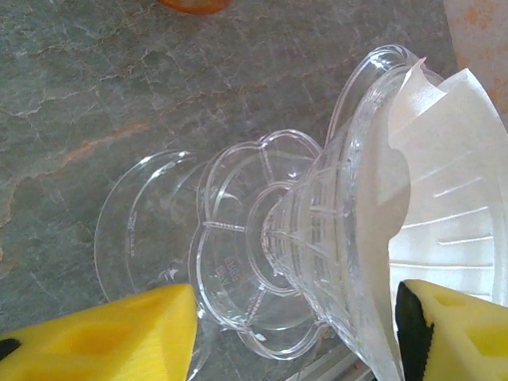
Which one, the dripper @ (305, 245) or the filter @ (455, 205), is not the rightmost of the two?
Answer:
The dripper
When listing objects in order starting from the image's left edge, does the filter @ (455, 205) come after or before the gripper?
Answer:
After
